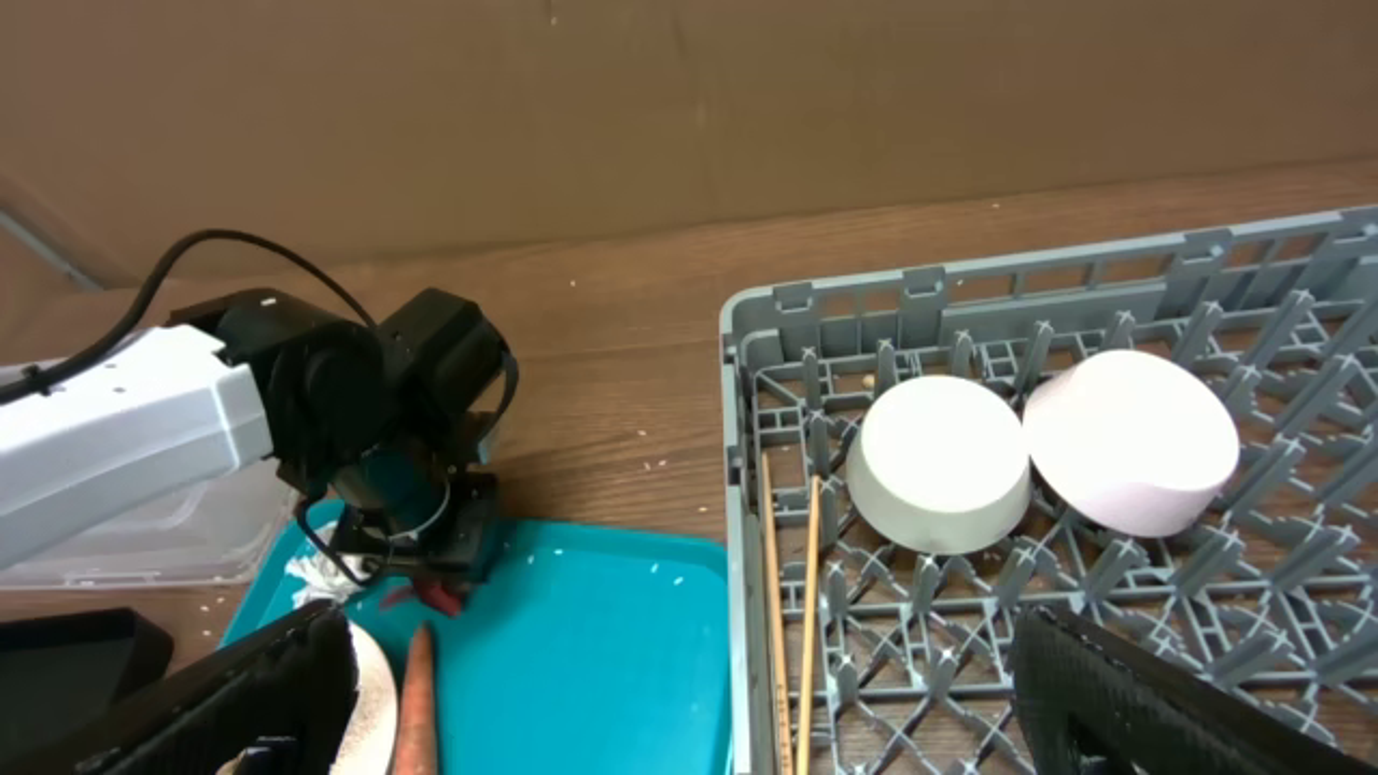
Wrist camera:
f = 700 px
How much is the width of the small white bowl @ (939,453), in mm? Format: JSON -> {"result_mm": 107}
